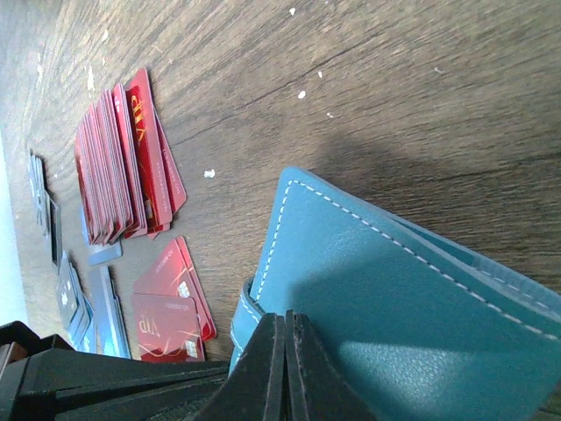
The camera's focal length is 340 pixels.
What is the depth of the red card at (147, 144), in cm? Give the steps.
True size ~ 8.6 cm
Opposite edges: (136, 75), (160, 223)
Apparent size = sqrt((160 - 136)**2 + (223 - 75)**2) = 150 px
Distance = focal length * true size / apparent size = 340 * 8.6 / 150 = 19.5 cm
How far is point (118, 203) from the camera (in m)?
0.211
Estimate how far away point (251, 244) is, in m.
0.139
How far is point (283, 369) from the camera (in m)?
0.073
